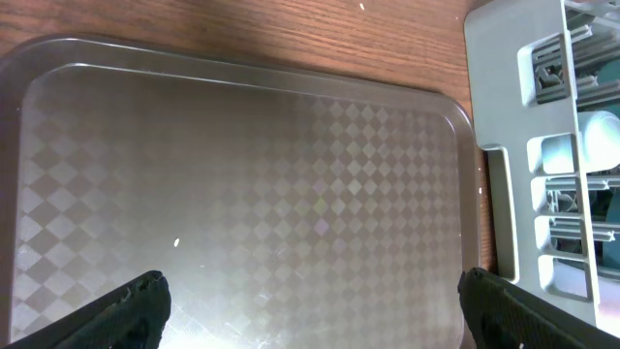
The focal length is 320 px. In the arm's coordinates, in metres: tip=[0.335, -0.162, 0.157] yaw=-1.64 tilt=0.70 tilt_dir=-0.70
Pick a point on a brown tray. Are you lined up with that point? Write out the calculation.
Brown tray: at (272, 182)
Where the gripper would land if it went straight down: (216, 236)
Offset right in the picture ≈ 0.044 m
Offset up in the picture ≈ 0.043 m
Picture right, in the arm's axes = (cos(yaw), sin(yaw)) = (cos(-1.64), sin(-1.64)) = (-0.069, -0.998)
Picture up, in the arm's axes = (-sin(yaw), cos(yaw)) = (0.998, -0.069)
Move = offset right · picture right + offset up · picture up = 0.044 · (-0.069, -0.998) + 0.043 · (0.998, -0.069) = (0.040, -0.047) m
Target = tip + move = (0.335, -0.162) + (0.040, -0.047) = (0.375, -0.209) m
Length of the move = √(0.040² + (-0.047)²) = 0.062 m
Lined up (within 0.02 m)? 0.062 ≥ 0.02, so no
